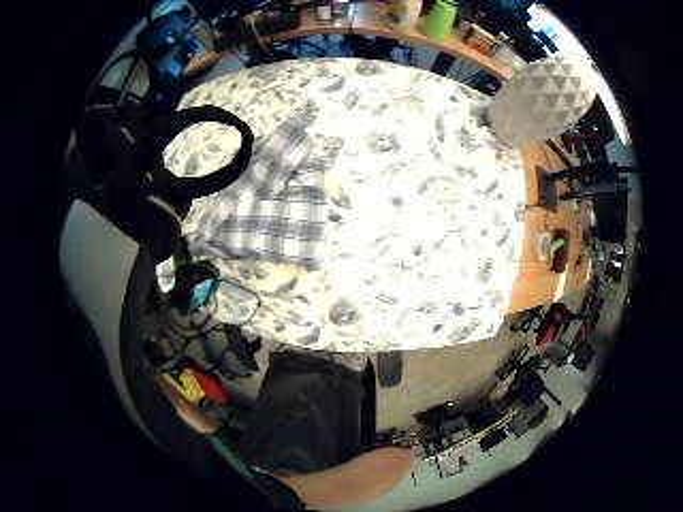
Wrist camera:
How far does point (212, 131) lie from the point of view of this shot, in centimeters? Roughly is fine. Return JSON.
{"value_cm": 31}
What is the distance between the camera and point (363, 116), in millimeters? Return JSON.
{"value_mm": 280}
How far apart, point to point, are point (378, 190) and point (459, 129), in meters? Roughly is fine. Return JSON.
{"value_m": 0.24}
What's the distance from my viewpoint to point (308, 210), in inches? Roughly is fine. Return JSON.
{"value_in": 12}
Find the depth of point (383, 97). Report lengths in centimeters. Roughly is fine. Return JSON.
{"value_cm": 27}
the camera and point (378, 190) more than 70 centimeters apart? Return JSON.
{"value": false}
